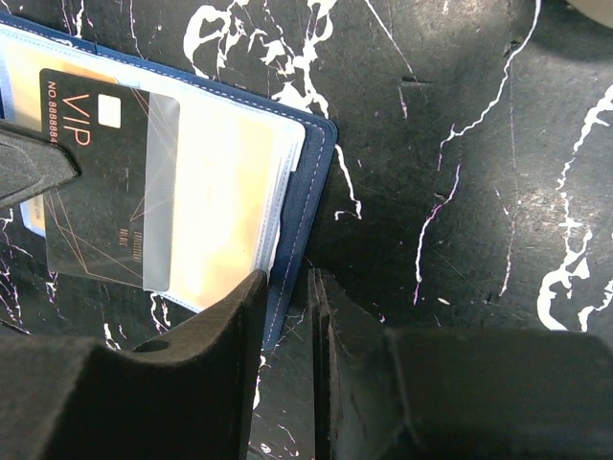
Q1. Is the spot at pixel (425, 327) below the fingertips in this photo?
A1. Yes.

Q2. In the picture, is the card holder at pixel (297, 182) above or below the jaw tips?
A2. In the picture, the card holder at pixel (297, 182) is above the jaw tips.

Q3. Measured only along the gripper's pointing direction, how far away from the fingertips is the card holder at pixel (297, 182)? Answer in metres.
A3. I'd say 0.018 metres.

